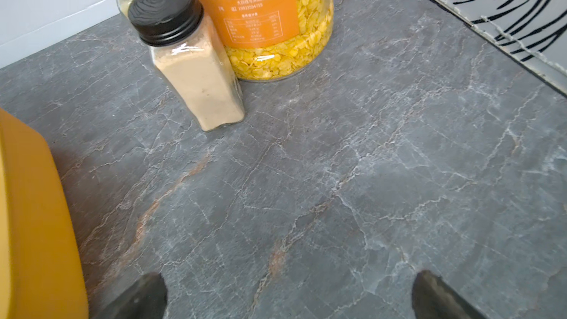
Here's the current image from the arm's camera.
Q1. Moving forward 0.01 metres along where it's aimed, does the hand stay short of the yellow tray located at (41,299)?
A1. Yep.

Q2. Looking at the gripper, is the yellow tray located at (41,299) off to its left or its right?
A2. left

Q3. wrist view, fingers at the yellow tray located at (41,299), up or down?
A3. down

